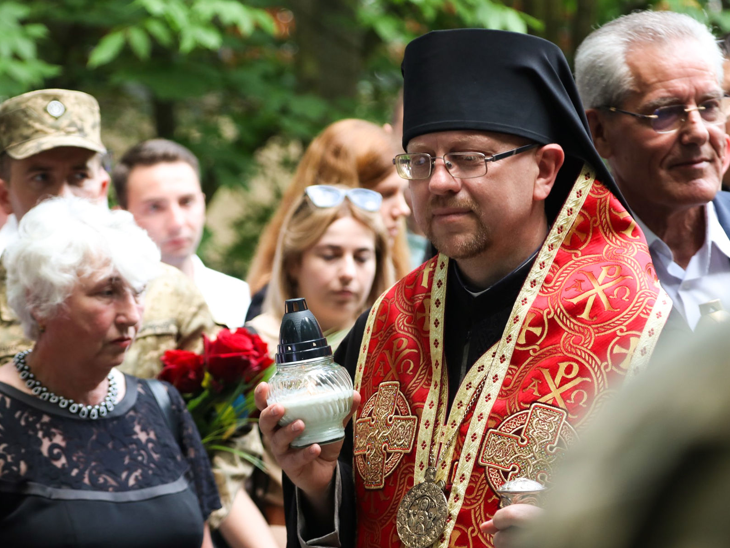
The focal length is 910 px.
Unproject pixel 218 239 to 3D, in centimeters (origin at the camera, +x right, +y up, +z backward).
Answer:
(-198, 46, -1230)

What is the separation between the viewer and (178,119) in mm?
9874

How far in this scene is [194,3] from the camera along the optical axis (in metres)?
6.67

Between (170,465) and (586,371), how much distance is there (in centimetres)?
167

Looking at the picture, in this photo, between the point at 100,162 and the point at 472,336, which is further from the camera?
the point at 100,162

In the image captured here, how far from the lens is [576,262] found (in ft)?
8.38

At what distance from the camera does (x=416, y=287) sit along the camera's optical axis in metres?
2.90

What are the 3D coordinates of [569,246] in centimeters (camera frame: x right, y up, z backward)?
(58, 8, -260)

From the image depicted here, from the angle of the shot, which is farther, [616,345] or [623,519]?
[616,345]

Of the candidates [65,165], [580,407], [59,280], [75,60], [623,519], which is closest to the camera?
[623,519]

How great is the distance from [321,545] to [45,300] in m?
1.39

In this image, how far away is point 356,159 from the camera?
16.1 ft

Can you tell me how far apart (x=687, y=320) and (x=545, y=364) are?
35.9 inches

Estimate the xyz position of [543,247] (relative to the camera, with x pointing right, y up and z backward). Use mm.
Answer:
(506, 76, -2598)

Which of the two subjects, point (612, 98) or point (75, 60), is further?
point (75, 60)

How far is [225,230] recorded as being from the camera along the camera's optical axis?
581 inches

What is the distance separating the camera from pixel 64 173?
4100mm

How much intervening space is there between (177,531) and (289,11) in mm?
6939

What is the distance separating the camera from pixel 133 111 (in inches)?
453

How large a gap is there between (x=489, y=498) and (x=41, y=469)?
1.56 metres

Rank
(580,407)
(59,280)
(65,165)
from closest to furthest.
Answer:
(580,407) < (59,280) < (65,165)

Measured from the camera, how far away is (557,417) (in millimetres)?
2350

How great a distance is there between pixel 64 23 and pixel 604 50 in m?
6.84
